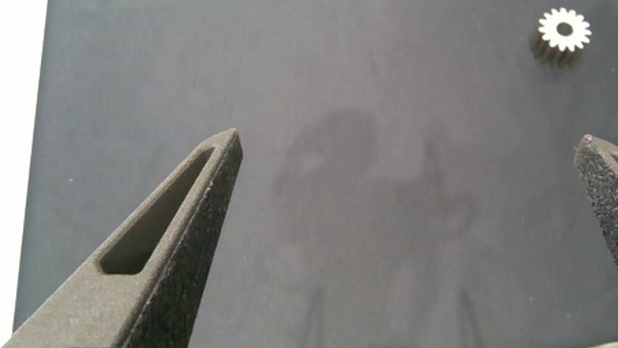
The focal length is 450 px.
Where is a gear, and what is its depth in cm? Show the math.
Position in the image: (562, 30)
Endpoints: (554, 63), (570, 10)
Span in the image = √((570 - 554)² + (63 - 10)²) = 55 px
Actual span ≈ 4.5 cm
Depth = focal length · actual span / span in the image = 450 · 4.5 / 55 = 36.8 cm
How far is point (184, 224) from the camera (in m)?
0.09
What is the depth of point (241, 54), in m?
0.39
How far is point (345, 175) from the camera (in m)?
0.35
